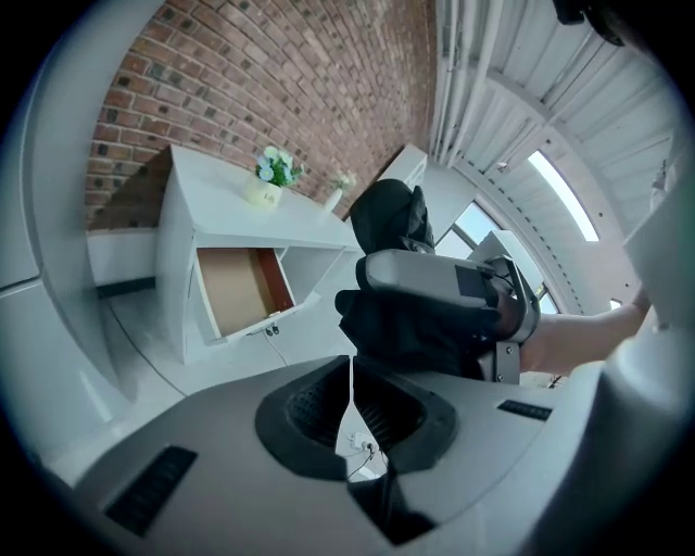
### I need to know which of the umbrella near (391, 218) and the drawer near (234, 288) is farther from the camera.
drawer

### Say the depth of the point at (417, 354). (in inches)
3.6

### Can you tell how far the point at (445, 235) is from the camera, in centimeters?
299.6

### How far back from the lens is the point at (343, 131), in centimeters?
95.9

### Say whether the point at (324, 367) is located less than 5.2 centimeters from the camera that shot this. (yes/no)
no

